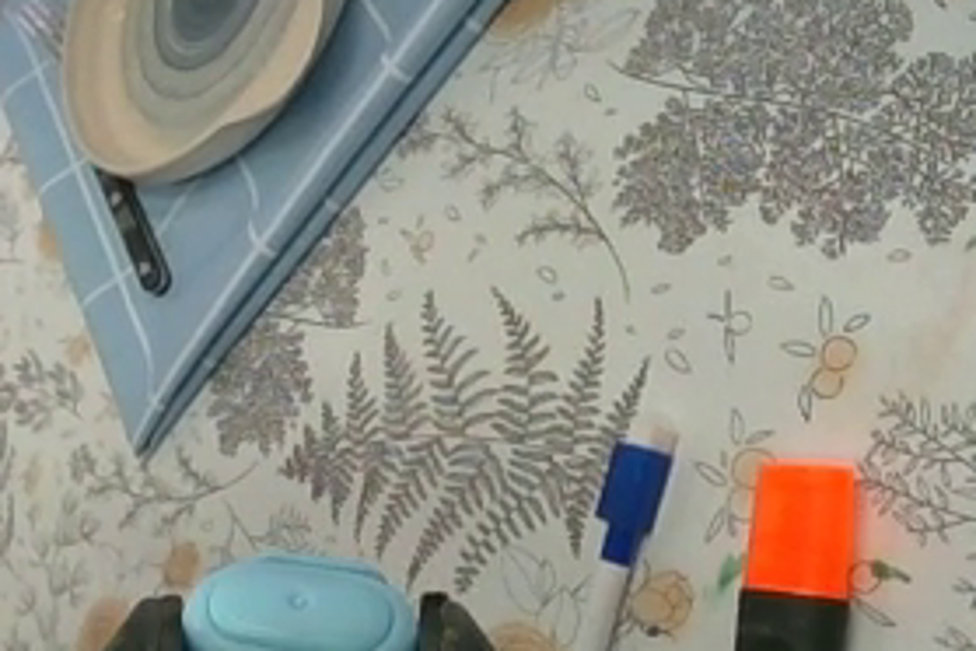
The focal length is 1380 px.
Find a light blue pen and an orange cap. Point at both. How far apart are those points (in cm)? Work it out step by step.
Light blue pen: at (302, 645), depth ≈ 13.2 cm
Orange cap: at (806, 498), depth ≈ 33.5 cm
Gap in the image plane ≈ 12.0 cm
Depth gap = 33.5 − 13.2 = 20.3 cm
Total distance = √(gap in the image plane² + depth gap²) = √(12.0² + 20.3²) = 23.6 cm
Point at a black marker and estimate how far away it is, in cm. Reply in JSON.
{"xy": [792, 621], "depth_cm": 33.0}
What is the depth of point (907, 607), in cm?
32.6
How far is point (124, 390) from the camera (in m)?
0.580
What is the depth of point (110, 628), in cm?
56.5
